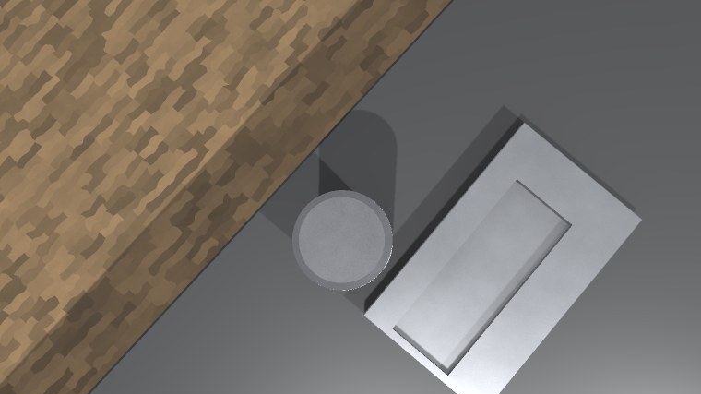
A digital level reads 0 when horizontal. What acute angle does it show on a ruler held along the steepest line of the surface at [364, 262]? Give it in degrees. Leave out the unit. 0
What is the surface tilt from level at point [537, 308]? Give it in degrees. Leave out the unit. 0
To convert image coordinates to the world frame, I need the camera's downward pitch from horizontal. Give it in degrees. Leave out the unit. 84
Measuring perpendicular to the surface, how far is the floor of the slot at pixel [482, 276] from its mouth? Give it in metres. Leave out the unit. 0.008
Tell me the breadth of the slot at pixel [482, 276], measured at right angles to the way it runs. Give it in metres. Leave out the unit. 0.050
